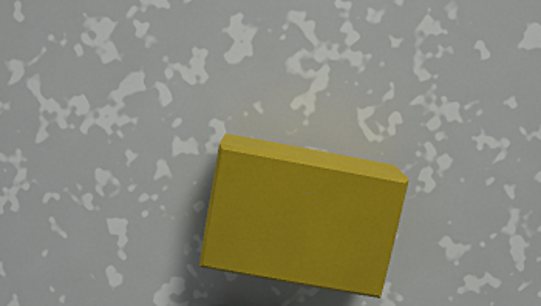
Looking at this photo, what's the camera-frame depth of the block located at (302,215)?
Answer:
19 cm
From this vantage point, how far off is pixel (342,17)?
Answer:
21 cm
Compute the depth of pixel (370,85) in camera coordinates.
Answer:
21 cm
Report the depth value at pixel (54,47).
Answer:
21 cm
